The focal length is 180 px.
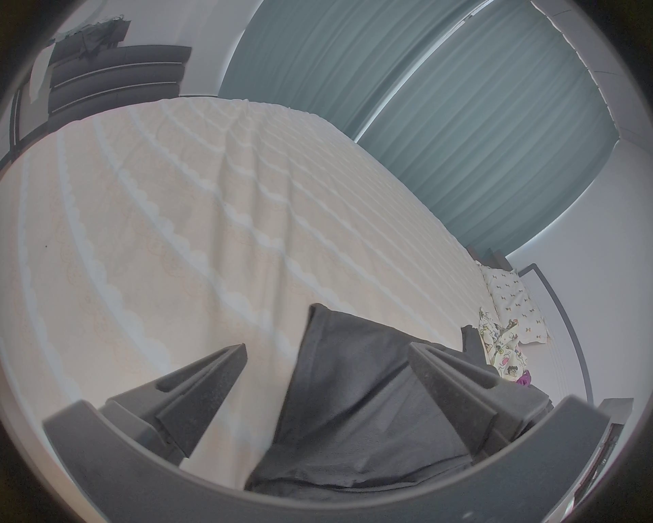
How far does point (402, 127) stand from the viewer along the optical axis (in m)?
1.08

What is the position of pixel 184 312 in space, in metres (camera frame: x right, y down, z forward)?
(-0.110, 0.040, 0.113)

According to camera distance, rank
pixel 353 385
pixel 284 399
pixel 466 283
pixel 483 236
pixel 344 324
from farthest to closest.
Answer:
1. pixel 483 236
2. pixel 466 283
3. pixel 344 324
4. pixel 353 385
5. pixel 284 399

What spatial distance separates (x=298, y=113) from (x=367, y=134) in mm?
735

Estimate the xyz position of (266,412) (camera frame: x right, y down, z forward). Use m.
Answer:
(-0.044, 0.114, 0.104)

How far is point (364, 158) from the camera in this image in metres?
0.81

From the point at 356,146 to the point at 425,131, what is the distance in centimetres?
66.1

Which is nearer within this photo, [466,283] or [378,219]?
[378,219]

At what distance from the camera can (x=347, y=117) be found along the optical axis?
3.817 ft

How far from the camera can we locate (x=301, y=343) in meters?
0.15

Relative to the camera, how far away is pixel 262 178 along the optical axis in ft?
0.84

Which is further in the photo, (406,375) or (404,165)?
(404,165)

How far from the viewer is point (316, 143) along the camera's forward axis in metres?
0.53

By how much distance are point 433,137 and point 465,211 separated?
70.2 centimetres

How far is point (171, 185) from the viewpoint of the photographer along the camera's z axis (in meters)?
0.16

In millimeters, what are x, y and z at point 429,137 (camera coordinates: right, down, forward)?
(788, -944, 1049)

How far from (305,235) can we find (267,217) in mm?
55

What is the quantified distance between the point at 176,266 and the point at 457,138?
1688mm

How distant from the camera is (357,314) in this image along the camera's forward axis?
21.2cm

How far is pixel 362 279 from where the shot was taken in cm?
25.5

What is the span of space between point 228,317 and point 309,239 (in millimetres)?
143

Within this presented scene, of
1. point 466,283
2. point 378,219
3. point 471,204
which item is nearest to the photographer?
point 378,219

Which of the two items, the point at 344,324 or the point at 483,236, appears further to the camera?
the point at 483,236
